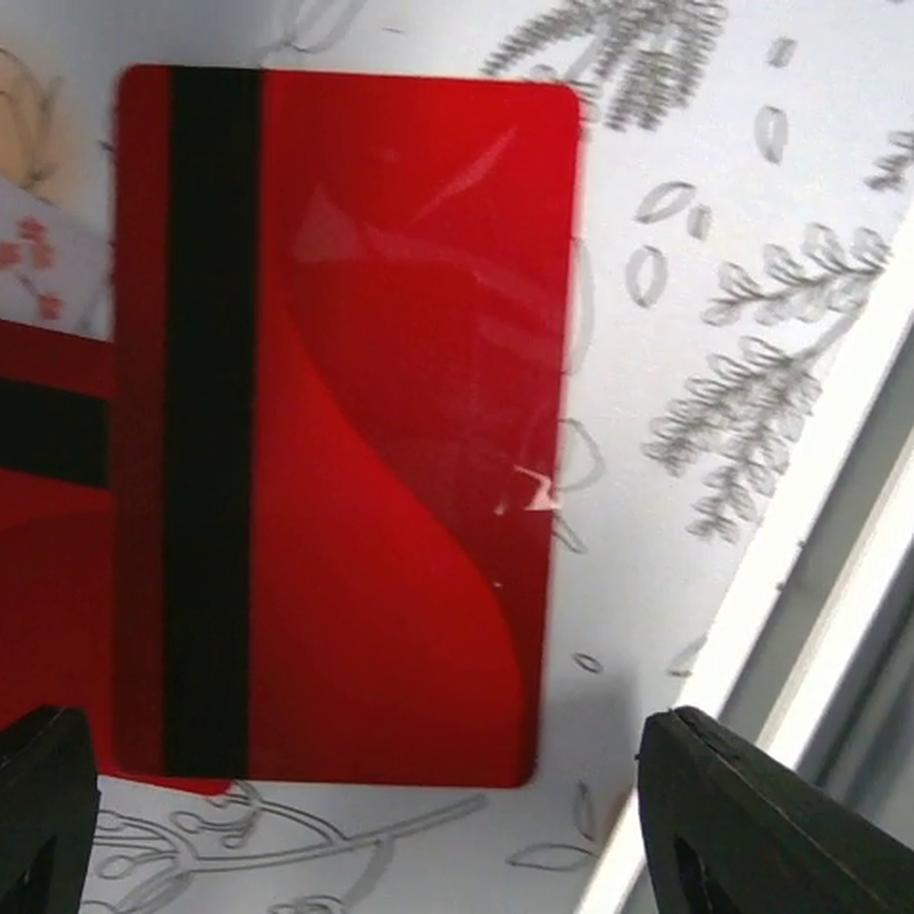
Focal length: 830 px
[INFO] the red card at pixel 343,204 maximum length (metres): 0.085
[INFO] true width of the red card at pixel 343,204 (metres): 0.053
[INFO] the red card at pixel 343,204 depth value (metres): 0.096
